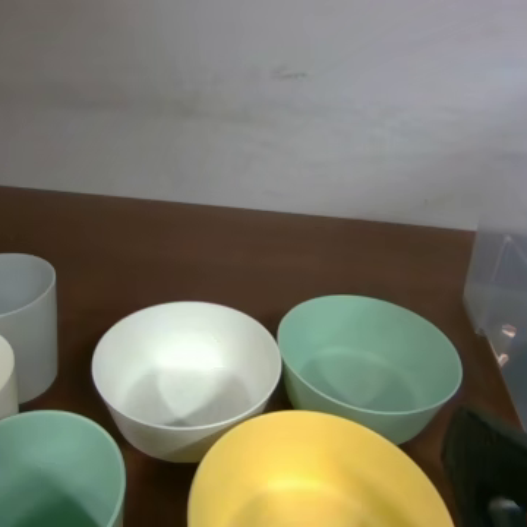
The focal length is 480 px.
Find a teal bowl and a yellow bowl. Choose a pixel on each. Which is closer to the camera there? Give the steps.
Teal bowl: pixel (372, 363), depth ≈ 36.6 cm
Yellow bowl: pixel (300, 469), depth ≈ 26.6 cm
Comparison: 26.6 < 36.6
Closer to the camera: yellow bowl
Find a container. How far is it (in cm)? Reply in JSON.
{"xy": [186, 366], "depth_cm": 35.3}
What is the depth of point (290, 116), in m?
0.568
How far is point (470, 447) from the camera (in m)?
0.087
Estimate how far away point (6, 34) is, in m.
0.576
